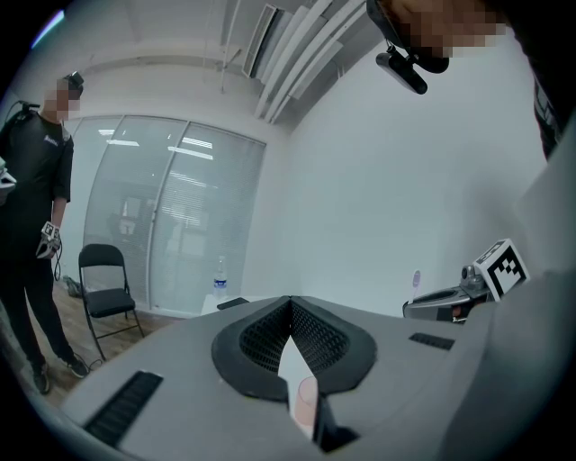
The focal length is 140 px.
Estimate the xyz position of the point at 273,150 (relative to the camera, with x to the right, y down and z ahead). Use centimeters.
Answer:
(-22.5, -109.3, 171.6)

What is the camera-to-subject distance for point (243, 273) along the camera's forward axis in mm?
1538

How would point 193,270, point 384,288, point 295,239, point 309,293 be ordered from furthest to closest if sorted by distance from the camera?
point 193,270, point 295,239, point 309,293, point 384,288

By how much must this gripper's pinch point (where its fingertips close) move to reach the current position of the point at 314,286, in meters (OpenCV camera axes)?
(0.153, 0.314, 0.714)

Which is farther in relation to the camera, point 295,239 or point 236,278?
point 236,278

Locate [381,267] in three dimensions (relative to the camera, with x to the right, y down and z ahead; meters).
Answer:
(0.374, 0.156, 0.481)

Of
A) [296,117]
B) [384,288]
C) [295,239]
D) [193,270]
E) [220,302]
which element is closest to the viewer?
[384,288]

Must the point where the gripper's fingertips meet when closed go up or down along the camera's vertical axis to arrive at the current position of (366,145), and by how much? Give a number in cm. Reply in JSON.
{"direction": "up", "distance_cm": 51.7}

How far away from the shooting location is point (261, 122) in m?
1.643

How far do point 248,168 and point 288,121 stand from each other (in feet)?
3.684

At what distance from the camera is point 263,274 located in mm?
1611

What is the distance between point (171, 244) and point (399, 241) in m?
1.879

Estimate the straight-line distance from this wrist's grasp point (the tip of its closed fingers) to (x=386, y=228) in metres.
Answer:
0.551

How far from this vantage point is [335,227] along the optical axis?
2.512ft

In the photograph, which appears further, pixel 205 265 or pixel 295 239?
pixel 205 265

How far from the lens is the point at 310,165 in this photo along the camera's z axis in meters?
1.143

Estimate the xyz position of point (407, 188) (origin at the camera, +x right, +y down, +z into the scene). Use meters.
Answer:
(0.463, -0.161, 0.422)

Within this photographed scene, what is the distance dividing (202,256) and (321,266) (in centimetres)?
130.2

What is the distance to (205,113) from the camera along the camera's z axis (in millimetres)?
1298

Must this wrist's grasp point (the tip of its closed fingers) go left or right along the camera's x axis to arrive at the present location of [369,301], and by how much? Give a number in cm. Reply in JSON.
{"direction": "right", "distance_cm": 33.2}

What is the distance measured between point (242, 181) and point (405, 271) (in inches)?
67.12

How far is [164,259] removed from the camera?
3.810ft

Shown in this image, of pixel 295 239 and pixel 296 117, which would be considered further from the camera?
pixel 296 117

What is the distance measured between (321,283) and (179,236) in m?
1.498

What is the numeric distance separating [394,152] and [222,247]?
167.4cm

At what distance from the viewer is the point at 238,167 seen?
1.534 meters

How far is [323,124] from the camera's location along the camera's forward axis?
1035 millimetres
